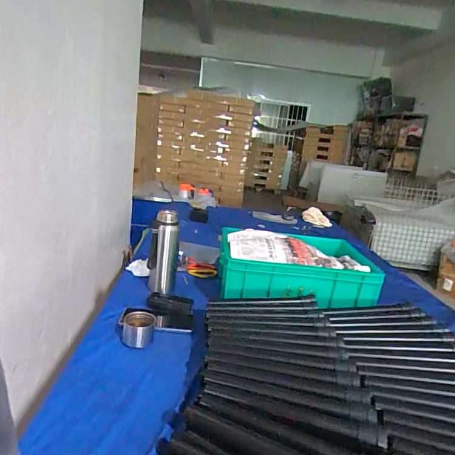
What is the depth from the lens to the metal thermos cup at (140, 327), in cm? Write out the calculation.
Opposite edges: (138, 310), (138, 349)
Physical size parallel to the image plane: about 7.8 cm
Size in the image = 349 - 310 = 39 px
Focal length: about 360 px
Depth = focal length * physical size / size in the image = 360 * 7.8 / 39 = 72.0 cm
